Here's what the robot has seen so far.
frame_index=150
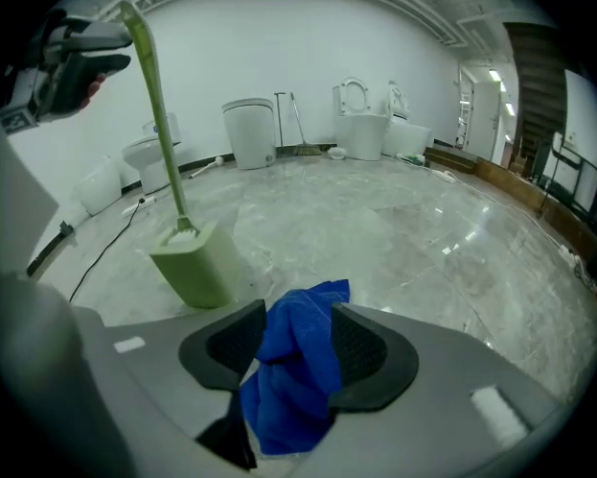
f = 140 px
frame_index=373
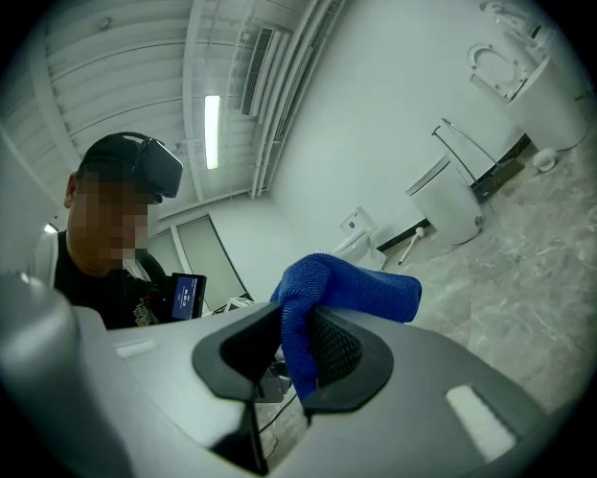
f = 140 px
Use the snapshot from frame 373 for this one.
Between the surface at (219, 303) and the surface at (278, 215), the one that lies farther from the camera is the surface at (278, 215).
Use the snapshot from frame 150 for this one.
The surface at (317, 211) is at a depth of 414 millimetres.
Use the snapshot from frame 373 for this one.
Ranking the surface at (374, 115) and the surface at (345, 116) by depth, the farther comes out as the surface at (345, 116).
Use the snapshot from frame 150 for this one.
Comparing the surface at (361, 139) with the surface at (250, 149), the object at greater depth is the surface at (361, 139).
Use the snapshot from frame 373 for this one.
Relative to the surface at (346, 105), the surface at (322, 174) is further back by 734 millimetres.
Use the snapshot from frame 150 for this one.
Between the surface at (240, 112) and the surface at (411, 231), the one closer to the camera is the surface at (411, 231).
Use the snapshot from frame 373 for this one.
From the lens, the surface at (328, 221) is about 2338 millimetres away.
